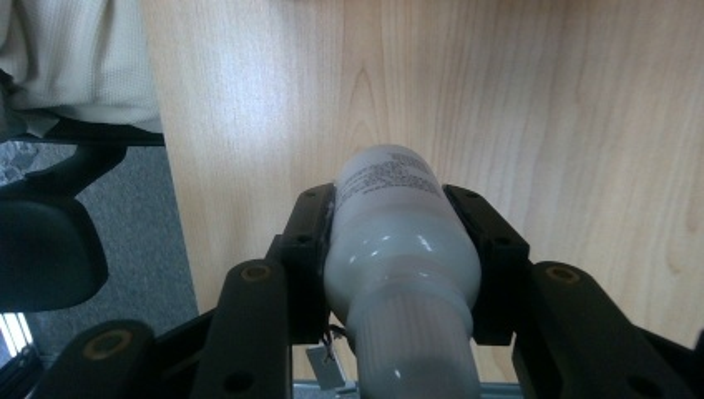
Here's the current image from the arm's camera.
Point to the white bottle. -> (x=396, y=241)
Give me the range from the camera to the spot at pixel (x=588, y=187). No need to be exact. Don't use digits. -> Twenty-three centimetres
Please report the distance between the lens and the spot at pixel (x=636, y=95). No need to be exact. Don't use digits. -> Twenty-one centimetres
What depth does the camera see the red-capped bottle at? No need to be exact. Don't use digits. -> Not in view
